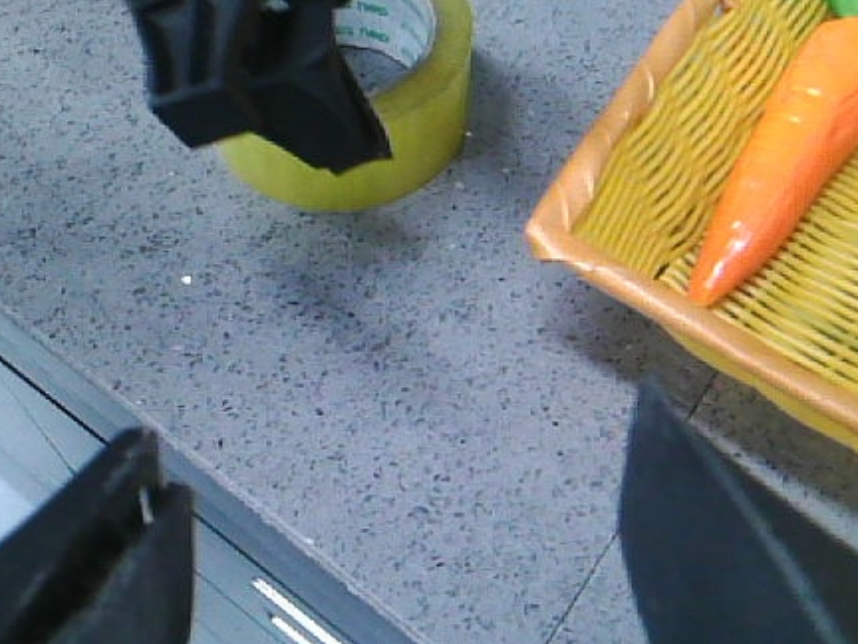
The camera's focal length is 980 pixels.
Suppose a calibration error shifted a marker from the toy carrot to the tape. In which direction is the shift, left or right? left
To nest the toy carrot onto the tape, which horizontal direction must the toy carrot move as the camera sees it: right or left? left
